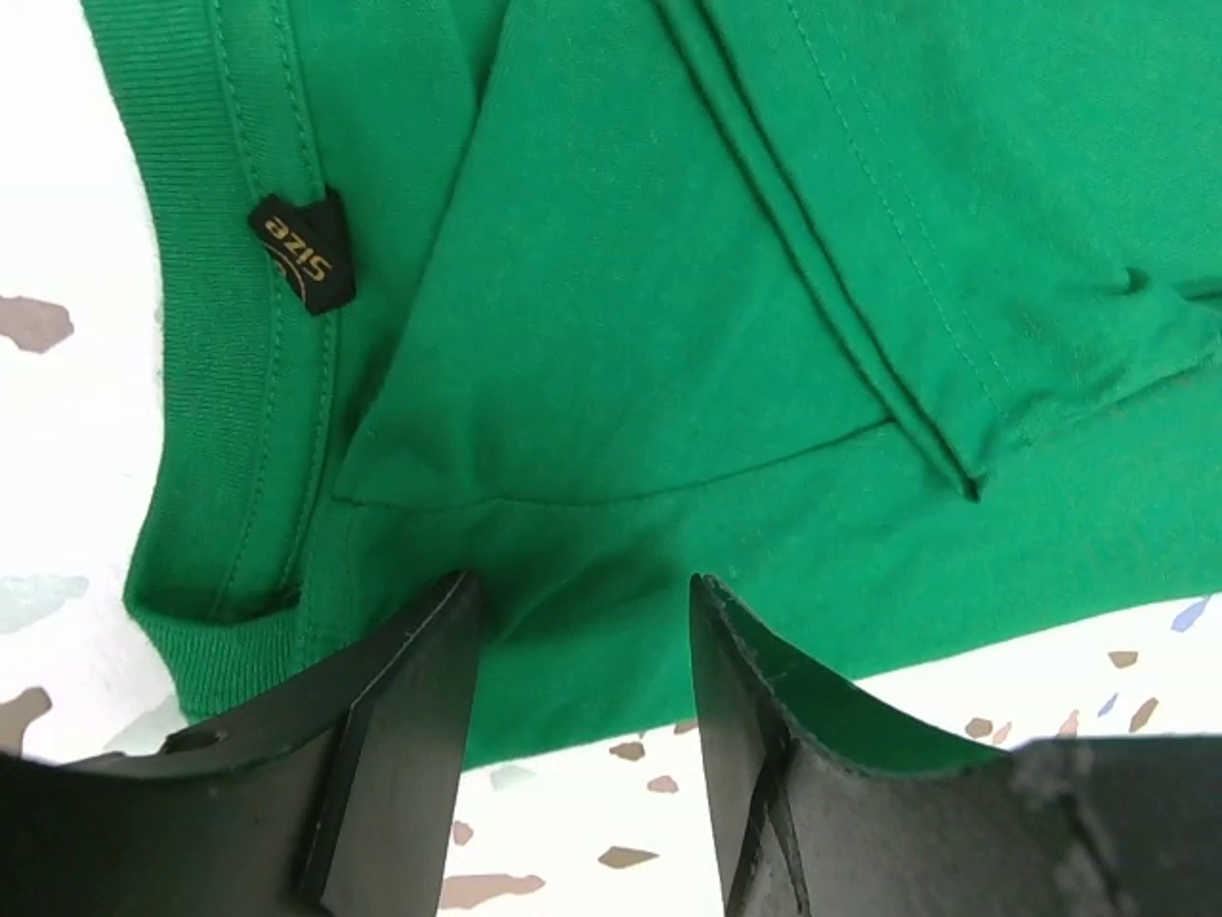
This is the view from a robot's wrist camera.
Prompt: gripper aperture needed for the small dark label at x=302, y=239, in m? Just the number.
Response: 0.013

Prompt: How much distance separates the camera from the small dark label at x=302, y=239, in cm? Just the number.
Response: 11.6

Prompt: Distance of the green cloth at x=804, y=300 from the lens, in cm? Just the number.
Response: 15.7

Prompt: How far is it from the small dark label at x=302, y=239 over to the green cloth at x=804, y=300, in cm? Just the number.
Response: 9.8

